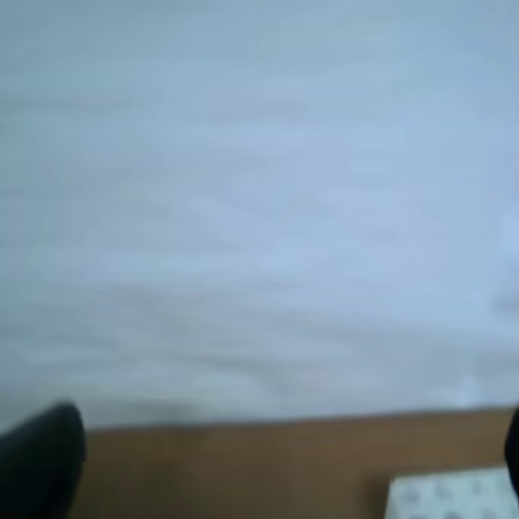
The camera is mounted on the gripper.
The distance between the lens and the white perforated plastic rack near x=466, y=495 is 16 in.
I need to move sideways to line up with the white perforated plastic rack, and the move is 5 in to the right.
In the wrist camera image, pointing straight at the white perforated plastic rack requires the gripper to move down.
